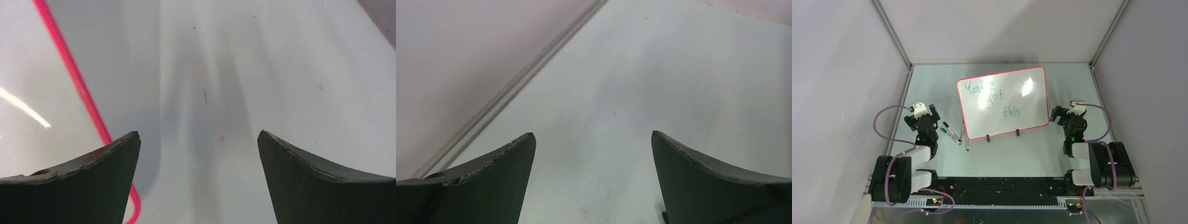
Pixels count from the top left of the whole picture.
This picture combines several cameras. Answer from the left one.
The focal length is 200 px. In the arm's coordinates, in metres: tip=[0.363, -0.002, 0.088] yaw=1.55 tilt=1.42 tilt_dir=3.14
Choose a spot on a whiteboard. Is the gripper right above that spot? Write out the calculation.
Whiteboard: at (28, 56)
Spot straight below the gripper: (208, 163)
Gap right in the picture: about -0.295 m
Gap up in the picture: about 0.189 m
Picture right, in the arm's axes = (cos(yaw), sin(yaw)) = (cos(1.55), sin(1.55)) = (0.021, 1.000)
Picture up, in the arm's axes = (-sin(yaw), cos(yaw)) = (-1.000, 0.021)
Move = gap right * picture right + gap up * picture up = -0.295 * (0.021, 1.000) + 0.189 * (-1.000, 0.021) = (-0.195, -0.291) m
Target = tip + move = (0.363, -0.002) + (-0.195, -0.291) = (0.168, -0.293) m
Length of the move = sqrt((-0.195)^2 + (-0.291)^2) = 0.350 m
Lined up (within 0.02 m)? 0.350 >= 0.02, so no
